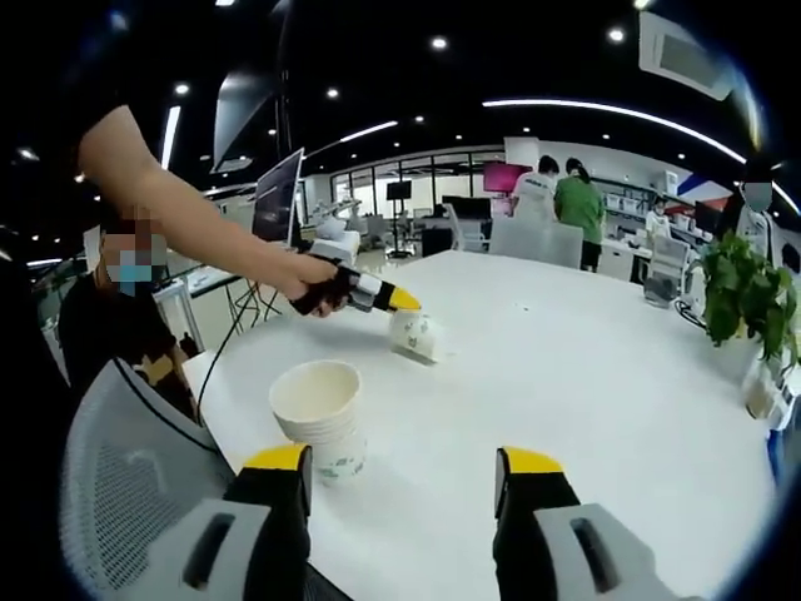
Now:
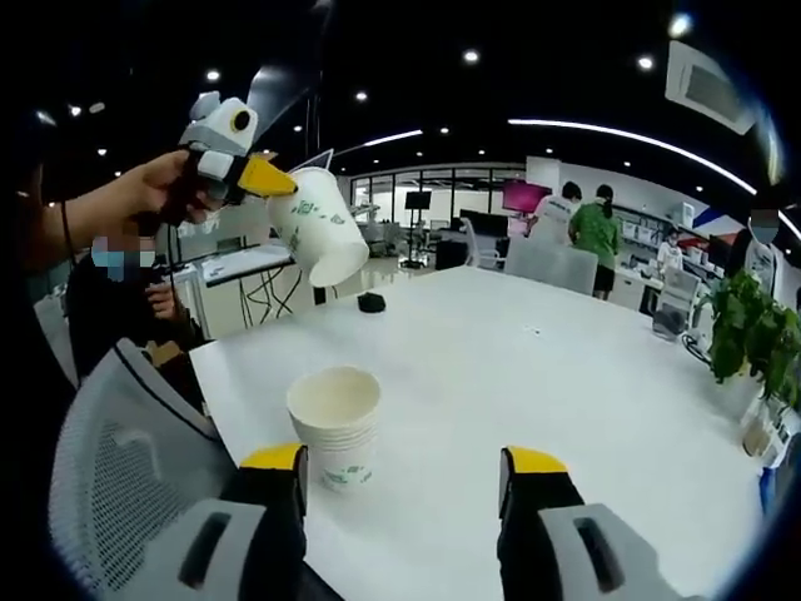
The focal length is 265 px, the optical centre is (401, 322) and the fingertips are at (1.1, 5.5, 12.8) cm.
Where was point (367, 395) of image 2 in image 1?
[346, 386]
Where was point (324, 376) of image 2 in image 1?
[305, 371]
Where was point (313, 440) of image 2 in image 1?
[298, 435]
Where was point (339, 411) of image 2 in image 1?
[320, 404]
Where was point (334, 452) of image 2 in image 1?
[319, 445]
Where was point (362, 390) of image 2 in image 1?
[342, 381]
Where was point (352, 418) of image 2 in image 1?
[333, 410]
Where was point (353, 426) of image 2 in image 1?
[334, 418]
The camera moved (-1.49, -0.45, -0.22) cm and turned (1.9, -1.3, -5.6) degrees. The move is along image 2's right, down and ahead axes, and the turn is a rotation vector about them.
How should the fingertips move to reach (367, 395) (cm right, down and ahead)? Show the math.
Match in image 1: (346, 386)
Lens distortion: small
Corrected for the turn = (346, 386) rotated by (-1.9, 1.3, 5.6) degrees = (345, 390)
Shift in x = 345 - 367 = -22 px
Pixels from centre = 345 - 401 = -56 px
Depth = (focal length * move right - pixels from centre * move ahead) / shift = (265 * (-1.49) - (-56) * (-0.22)) / (-22) = (-394.85 - 12.32) / (-22) = -407.17 / (-22) = 18.5 cm
Right of the camera = (x - centre x) * depth / focal length = (367 - 401) * 18.5 / 265 = -2.4 cm
Down from the camera = (y - centre y) * depth / focal length = (395 - 322) * 18.5 / 265 = 5.1 cm
Offset = (right, down, depth) - fingertips = (-2.4, 5.1, 18.5) - (1.1, 5.5, 12.8) = (-3.5, -0.4, 5.7) cm
Between the fingers? no
